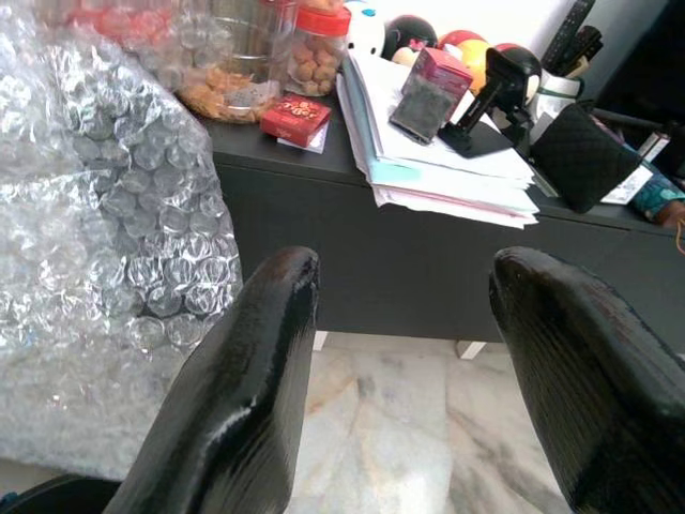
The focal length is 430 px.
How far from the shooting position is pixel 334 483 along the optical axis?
827mm

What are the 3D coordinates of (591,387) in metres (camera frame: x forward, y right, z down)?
(0.062, 0.037, 0.019)

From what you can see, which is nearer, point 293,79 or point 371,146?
point 371,146

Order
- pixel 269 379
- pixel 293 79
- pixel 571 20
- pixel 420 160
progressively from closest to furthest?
pixel 269 379 < pixel 420 160 < pixel 293 79 < pixel 571 20

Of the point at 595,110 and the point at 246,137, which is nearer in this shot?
the point at 246,137

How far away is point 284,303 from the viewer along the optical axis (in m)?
0.070

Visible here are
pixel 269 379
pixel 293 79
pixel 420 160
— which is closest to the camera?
pixel 269 379

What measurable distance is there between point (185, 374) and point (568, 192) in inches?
27.65

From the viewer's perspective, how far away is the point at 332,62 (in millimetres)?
654

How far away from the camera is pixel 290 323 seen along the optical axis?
0.222ft

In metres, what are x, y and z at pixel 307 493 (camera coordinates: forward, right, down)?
(0.804, -0.054, 0.447)

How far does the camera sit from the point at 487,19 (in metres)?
0.833

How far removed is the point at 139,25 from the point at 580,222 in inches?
24.47

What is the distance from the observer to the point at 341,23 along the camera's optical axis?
615 mm

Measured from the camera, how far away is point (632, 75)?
2.620 feet

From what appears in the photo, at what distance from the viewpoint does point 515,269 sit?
0.085 meters

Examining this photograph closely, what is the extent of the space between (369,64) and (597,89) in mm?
502

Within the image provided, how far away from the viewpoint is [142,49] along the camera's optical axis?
1.469 ft

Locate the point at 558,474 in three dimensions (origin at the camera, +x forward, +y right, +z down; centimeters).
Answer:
(7.3, 3.7, 3.8)

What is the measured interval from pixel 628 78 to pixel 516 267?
94.0cm

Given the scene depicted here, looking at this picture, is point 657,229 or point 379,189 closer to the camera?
point 379,189

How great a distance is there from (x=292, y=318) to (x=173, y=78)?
529 mm
